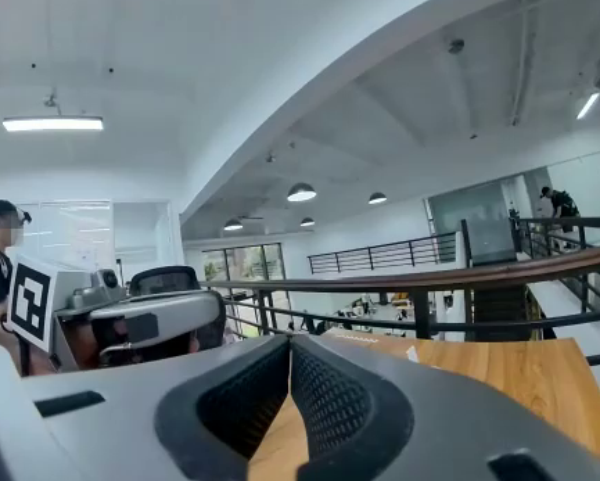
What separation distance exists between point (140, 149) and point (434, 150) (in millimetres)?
7224

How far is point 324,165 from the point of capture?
5.970 meters

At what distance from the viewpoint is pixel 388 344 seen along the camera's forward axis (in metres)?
0.797

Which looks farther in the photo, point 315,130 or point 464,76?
point 315,130

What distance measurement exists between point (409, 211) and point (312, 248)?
408.5 cm

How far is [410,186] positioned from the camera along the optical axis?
602.6 centimetres

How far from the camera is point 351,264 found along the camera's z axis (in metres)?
7.672

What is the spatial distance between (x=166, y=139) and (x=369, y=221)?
6366mm

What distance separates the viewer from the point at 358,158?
5800 millimetres

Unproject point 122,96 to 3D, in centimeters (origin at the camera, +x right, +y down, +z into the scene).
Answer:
(-260.7, -212.0, 213.4)

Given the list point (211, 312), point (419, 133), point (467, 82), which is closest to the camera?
point (211, 312)

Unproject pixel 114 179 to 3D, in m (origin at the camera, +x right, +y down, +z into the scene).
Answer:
(-3.113, -1.016, 2.743)

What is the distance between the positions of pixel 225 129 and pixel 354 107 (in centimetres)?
282.6

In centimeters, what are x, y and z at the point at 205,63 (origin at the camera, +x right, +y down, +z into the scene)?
(-123.7, -234.2, 211.9)

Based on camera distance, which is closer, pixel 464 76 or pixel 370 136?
pixel 464 76

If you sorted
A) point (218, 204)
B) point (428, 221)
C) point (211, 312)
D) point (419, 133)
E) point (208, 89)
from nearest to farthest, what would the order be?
1. point (211, 312)
2. point (208, 89)
3. point (419, 133)
4. point (428, 221)
5. point (218, 204)

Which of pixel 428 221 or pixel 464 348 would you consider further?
pixel 428 221

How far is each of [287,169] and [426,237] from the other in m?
4.670

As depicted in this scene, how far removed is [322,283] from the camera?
4.128ft

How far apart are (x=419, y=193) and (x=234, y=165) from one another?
5837mm

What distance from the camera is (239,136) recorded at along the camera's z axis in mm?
1766

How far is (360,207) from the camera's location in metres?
7.242

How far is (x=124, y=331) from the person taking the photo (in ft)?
0.431
